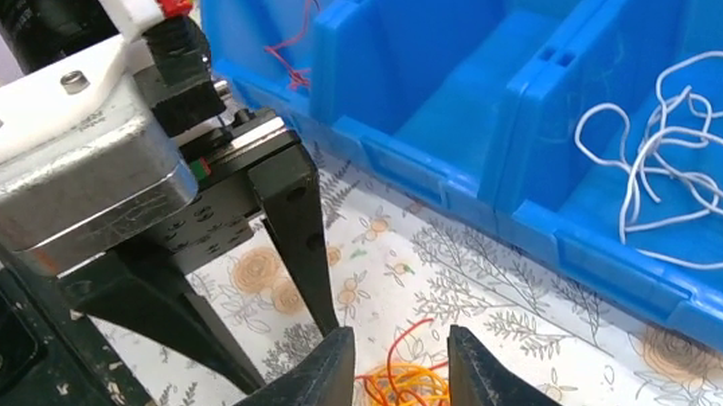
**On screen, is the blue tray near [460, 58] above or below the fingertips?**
Above.

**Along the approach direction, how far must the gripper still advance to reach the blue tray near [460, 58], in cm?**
Roughly 34.7 centimetres.

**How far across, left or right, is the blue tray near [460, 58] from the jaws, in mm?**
47 millimetres right.

